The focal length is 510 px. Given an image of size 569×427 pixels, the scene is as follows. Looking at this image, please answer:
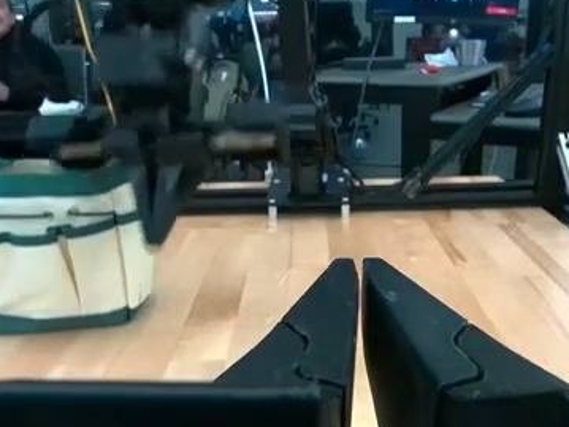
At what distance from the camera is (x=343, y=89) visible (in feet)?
4.16

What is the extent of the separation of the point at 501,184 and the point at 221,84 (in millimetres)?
566

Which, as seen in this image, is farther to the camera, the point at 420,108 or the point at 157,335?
the point at 420,108

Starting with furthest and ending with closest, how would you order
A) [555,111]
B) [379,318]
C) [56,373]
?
[555,111], [56,373], [379,318]

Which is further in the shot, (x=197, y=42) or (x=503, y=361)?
(x=197, y=42)

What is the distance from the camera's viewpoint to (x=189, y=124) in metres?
0.37

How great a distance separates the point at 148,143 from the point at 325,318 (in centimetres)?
31.5

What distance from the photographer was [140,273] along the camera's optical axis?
0.48 meters

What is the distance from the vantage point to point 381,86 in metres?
1.24

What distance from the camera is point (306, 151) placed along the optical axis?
727mm

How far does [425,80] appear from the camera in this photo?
4.094 ft

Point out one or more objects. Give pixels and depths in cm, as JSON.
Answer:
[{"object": "olive-and-cream bag", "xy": [35, 240], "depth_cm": 43.1}]

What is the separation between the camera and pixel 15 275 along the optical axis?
0.45m

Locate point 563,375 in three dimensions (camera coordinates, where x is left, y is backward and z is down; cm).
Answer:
(-21.3, -38.5, 12.3)

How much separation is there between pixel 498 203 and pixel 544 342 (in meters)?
0.36

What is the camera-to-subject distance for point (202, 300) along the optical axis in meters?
0.53

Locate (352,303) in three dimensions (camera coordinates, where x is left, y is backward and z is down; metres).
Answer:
(-0.011, -0.081, 0.014)

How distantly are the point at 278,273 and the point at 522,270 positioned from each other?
26.9 centimetres
